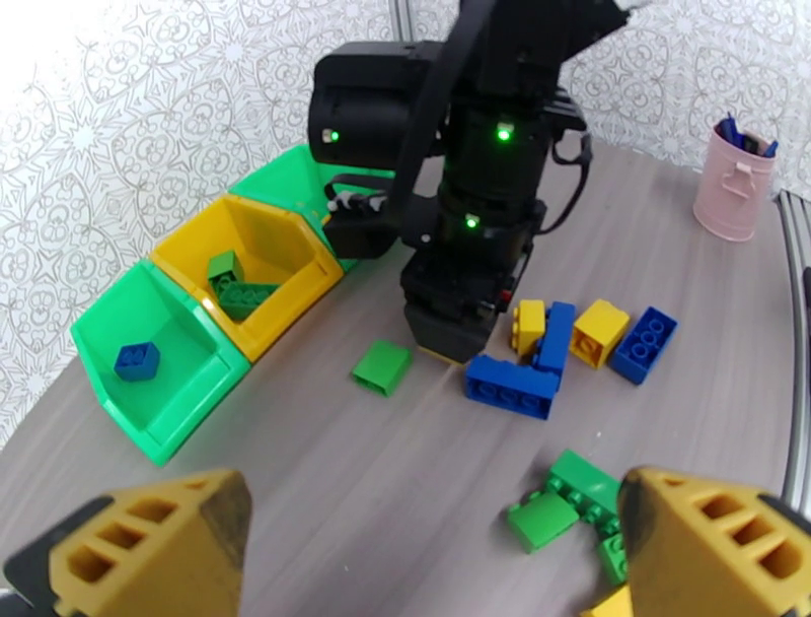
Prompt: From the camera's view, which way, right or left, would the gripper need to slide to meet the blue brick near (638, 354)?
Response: right

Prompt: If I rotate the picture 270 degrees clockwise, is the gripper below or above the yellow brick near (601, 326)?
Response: below

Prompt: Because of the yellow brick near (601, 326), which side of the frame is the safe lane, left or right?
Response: left

